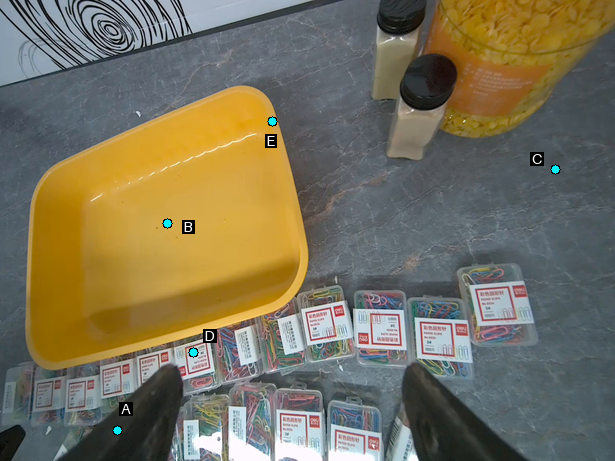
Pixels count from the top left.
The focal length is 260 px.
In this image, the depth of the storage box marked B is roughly 35.7 centimeters.
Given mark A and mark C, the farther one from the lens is mark C.
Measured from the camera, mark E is 28.2 centimeters away.
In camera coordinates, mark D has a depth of 29.3 centimeters.
